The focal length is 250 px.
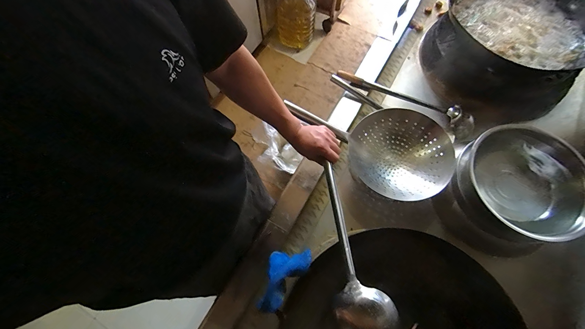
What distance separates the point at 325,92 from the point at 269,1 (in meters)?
0.743

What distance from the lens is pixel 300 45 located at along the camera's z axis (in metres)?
2.089

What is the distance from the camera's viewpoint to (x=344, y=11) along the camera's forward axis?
7.128 feet

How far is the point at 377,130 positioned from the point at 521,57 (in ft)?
1.595

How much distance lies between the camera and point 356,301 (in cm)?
44.9

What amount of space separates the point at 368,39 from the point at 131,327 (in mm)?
2607

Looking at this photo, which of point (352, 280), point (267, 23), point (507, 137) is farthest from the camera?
point (267, 23)

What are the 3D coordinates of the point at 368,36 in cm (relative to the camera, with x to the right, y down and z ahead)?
(64.0, -108.8, 213.5)

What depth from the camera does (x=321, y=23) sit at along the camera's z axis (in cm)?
211.1

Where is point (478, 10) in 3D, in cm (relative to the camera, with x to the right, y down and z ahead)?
(65.4, -54.1, 88.6)

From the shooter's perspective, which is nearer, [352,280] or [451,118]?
[352,280]

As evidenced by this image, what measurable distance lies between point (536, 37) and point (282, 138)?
105.1 centimetres

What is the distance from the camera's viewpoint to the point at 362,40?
210.6 centimetres

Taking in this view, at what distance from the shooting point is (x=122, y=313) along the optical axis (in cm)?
143.7

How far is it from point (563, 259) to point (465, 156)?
0.333m

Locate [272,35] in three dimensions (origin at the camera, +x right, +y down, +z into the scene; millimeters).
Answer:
(-164, -1056, 2060)

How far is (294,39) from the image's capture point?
2.074 metres

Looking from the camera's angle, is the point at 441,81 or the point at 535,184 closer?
the point at 535,184

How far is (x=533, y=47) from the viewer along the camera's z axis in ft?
2.621

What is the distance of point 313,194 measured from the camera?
82.1cm

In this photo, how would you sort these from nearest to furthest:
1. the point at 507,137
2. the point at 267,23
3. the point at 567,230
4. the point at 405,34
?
the point at 567,230
the point at 507,137
the point at 405,34
the point at 267,23

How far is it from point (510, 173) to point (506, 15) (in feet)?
1.821

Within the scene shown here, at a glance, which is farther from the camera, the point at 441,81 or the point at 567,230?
the point at 441,81
